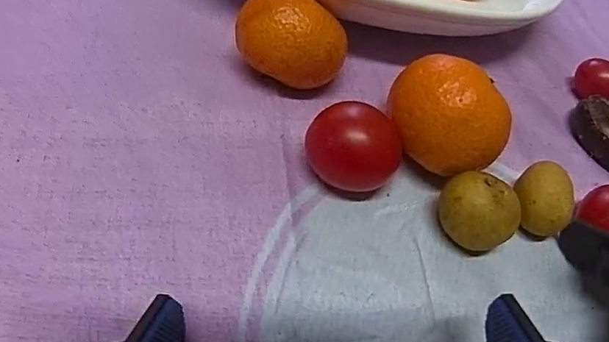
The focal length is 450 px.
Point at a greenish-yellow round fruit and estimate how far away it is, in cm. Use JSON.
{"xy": [477, 206], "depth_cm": 13.7}
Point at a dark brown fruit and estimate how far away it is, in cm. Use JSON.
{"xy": [604, 126], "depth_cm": 18.6}
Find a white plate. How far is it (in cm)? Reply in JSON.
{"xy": [407, 6], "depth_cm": 16.4}
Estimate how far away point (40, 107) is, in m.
0.143
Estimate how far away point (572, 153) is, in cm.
19.3
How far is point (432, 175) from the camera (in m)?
0.166
